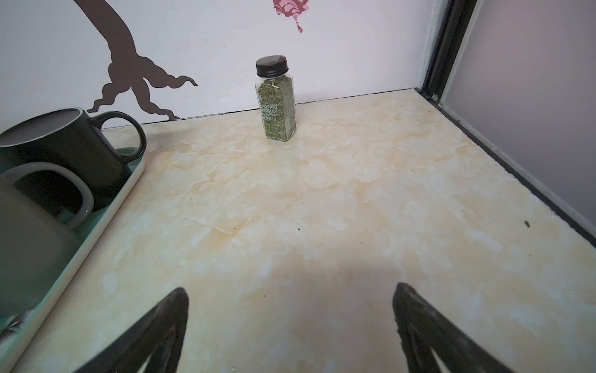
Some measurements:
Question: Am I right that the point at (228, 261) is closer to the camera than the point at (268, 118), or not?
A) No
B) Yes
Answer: B) Yes

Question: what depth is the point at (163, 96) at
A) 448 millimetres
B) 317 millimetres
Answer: A) 448 millimetres

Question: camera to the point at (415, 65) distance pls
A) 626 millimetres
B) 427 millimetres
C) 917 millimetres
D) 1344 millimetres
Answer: B) 427 millimetres

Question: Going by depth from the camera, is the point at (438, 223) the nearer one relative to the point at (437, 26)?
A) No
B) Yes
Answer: B) Yes

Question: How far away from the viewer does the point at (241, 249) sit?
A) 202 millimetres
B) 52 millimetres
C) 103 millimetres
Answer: A) 202 millimetres

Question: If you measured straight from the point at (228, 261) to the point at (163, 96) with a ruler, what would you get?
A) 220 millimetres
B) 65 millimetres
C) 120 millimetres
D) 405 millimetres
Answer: D) 405 millimetres

